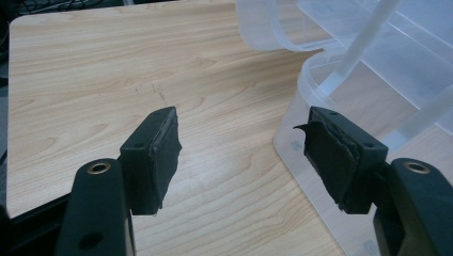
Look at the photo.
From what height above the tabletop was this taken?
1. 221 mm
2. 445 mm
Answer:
1
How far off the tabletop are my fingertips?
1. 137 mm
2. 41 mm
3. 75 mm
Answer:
1
